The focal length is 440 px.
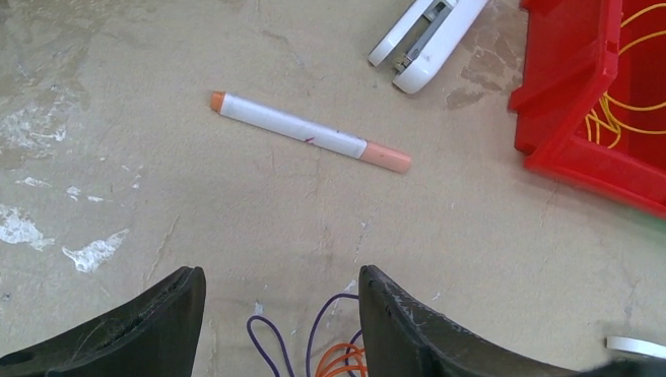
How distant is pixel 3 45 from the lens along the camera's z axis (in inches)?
8.44

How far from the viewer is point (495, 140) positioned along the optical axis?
30.9 cm

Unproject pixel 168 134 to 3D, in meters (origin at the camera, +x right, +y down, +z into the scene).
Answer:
(-0.090, -0.029, 0.233)

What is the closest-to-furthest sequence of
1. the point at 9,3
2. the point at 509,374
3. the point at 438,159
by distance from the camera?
1. the point at 509,374
2. the point at 9,3
3. the point at 438,159

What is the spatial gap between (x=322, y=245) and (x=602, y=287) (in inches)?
8.09

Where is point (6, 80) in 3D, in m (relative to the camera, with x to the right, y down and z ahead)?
(-0.166, -0.055, 0.211)

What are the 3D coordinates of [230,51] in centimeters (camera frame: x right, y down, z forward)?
(-6.1, -8.1, 25.7)

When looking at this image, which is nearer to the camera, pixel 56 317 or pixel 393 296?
pixel 393 296

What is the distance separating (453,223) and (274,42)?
0.159 metres

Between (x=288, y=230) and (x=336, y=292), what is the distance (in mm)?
44

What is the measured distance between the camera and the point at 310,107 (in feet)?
0.874

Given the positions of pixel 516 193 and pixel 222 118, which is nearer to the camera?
pixel 222 118

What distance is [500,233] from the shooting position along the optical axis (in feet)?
0.958

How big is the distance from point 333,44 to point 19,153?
18.9 cm

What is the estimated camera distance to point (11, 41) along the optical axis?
216 mm

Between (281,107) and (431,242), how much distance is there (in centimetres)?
12.3

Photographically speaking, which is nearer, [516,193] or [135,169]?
[135,169]

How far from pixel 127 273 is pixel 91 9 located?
0.483ft

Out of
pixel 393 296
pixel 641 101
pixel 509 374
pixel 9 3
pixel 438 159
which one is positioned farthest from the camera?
pixel 641 101

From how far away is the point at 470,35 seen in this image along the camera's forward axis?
324 millimetres

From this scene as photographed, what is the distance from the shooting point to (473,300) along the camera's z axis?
27.3cm

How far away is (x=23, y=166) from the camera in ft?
0.672

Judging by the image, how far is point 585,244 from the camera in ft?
1.032
